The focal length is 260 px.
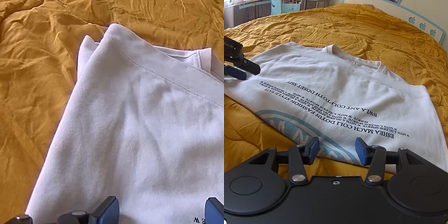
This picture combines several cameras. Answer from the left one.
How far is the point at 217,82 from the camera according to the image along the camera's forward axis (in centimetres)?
33.7

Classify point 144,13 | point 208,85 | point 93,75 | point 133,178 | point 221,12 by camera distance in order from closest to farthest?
point 133,178 → point 93,75 → point 208,85 → point 144,13 → point 221,12

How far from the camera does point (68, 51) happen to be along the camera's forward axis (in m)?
0.27

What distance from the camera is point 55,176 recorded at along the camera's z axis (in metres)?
0.15

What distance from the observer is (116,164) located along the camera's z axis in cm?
18.4

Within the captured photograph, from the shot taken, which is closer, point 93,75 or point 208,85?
point 93,75

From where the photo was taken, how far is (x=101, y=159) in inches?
7.10

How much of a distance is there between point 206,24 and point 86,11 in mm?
270

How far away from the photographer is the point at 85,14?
0.34 metres

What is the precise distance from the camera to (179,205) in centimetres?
17.4

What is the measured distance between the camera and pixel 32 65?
0.773 feet

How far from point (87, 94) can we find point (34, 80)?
0.05m

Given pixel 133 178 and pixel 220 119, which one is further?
pixel 220 119

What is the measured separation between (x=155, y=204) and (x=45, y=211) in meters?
0.08

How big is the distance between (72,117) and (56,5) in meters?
0.20

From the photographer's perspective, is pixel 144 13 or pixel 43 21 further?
pixel 144 13

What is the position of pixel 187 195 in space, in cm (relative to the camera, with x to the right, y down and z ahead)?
(5.7, 6.3, 18.5)

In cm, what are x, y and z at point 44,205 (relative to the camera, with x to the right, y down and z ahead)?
(-3.9, 5.1, 13.6)

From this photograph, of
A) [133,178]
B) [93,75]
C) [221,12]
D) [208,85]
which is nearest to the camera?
[133,178]

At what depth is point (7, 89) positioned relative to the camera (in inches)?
8.01

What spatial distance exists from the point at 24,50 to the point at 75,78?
61 mm

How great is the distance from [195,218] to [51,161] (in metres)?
0.11

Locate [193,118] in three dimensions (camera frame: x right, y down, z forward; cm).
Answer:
(8.5, 0.6, 26.3)
